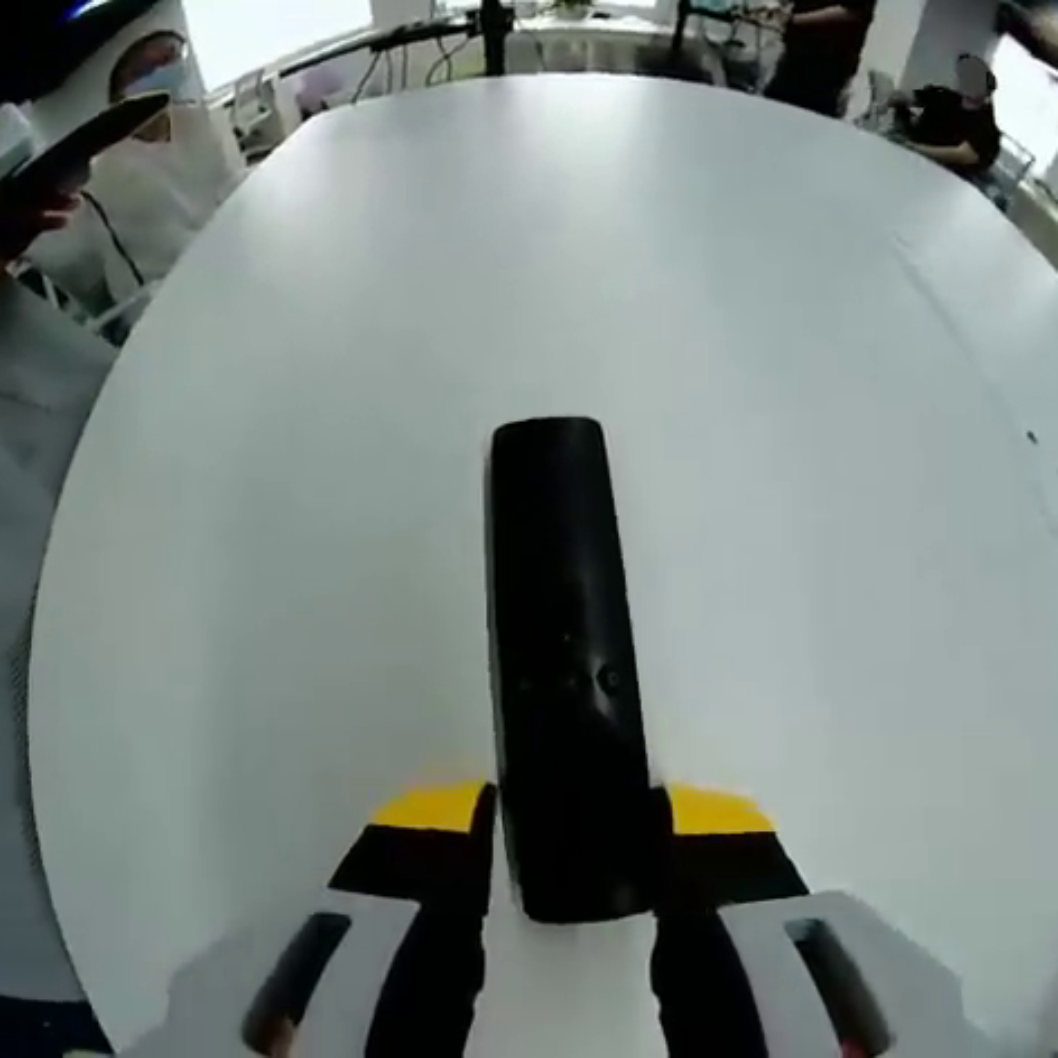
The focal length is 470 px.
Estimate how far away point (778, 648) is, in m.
0.141
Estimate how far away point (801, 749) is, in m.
0.130
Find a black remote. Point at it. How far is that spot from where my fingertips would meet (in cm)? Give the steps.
Where the fingertips would meet: pixel (607, 749), depth ~ 12.8 cm
Black remote: pixel (577, 805), depth ~ 10.8 cm
Forward = object depth - fingertip depth = 10.8 - 12.8 = -2.0 cm
Right of the fingertips ~ -0.9 cm
Down from the fingertips ~ 0.7 cm
Straight-line distance = sqrt(forward**2 + right**2 + down**2) = sqrt((-2.0)**2 + (-0.9)**2 + 0.7**2) = 2.3 cm
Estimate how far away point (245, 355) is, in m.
0.187
